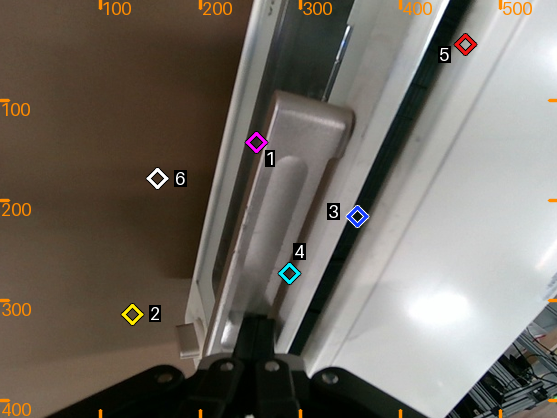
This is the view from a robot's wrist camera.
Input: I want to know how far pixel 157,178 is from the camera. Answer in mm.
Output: approx. 301mm
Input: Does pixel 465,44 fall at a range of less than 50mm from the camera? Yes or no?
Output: no
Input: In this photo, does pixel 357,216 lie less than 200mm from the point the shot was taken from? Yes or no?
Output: yes
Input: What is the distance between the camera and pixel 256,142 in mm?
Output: approx. 220mm
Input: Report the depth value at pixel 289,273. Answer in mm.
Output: approx. 137mm
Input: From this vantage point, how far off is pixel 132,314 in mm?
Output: approx. 374mm
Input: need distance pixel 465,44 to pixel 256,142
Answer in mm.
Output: approx. 141mm
